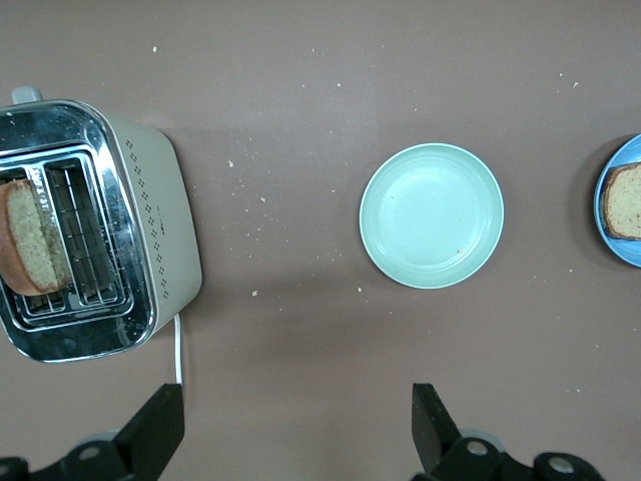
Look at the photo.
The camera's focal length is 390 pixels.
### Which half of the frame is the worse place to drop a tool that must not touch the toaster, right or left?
left

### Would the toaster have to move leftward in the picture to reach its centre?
no

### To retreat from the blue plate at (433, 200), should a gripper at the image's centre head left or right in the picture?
left

